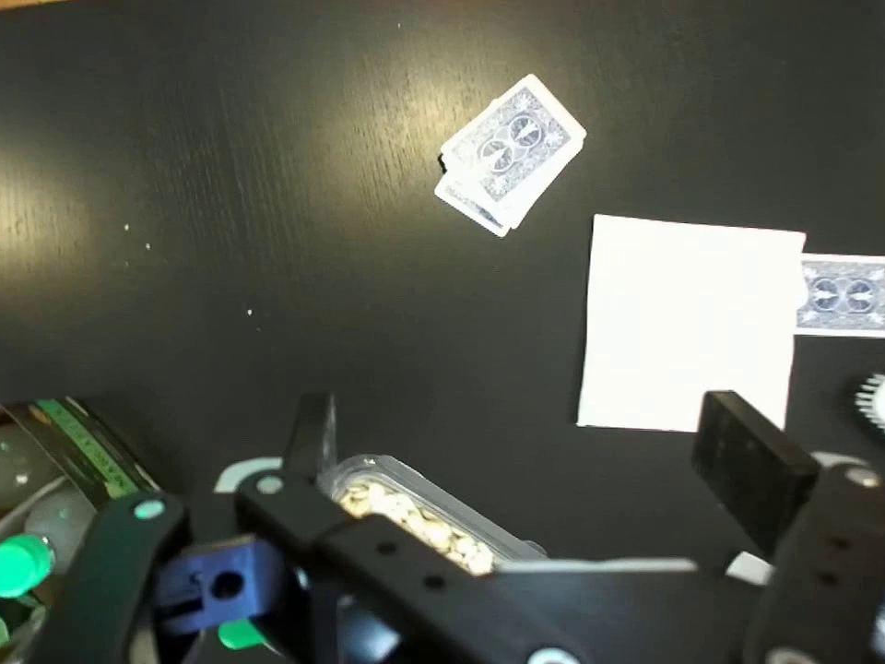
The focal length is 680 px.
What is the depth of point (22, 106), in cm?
49.6
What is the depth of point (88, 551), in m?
0.098
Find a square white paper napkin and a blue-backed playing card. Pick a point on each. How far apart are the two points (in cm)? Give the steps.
Square white paper napkin: at (689, 324), depth ≈ 51.7 cm
Blue-backed playing card: at (849, 295), depth ≈ 52.6 cm
Difference across the image ≈ 13.1 cm
Depth difference = 52.6 − 51.7 = 0.9 cm
Straight-line distance = √(difference across the image² + depth difference²) = √(13.1² + 0.9²) = 13.1 cm
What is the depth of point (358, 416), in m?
0.504
